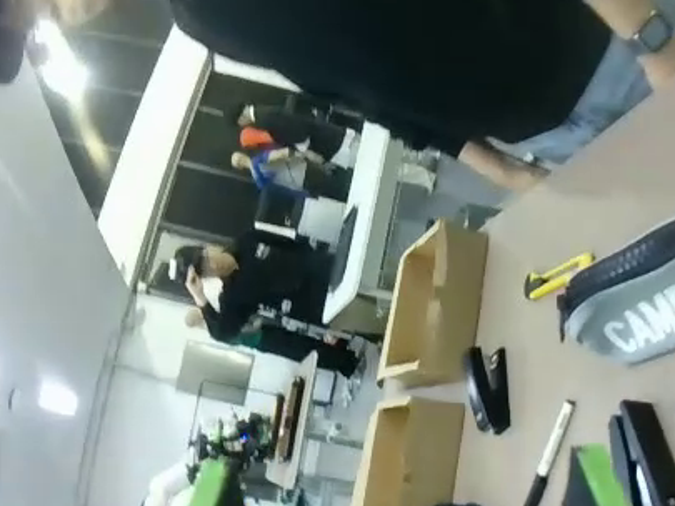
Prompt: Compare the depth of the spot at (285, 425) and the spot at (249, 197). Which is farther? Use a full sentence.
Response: Measured from the camera, the farther of the spot at (285, 425) and the spot at (249, 197) is the spot at (249, 197).

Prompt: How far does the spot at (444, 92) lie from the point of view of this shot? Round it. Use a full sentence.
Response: The camera is separated from the spot at (444, 92) by 0.7 meters.

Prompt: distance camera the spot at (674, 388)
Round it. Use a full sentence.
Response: The z-distance from the camera to the spot at (674, 388) is 0.4 meters.

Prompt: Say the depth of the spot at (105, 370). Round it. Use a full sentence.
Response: In this image, the depth of the spot at (105, 370) is roughly 5.8 meters.

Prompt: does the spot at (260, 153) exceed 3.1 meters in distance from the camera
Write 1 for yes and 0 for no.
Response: 1

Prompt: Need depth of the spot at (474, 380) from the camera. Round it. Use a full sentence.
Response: The camera sees the spot at (474, 380) at a depth of 0.7 meters.

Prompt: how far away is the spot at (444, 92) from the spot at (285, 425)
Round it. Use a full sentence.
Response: From the spot at (285, 425) to the spot at (444, 92) it is 2.2 meters.

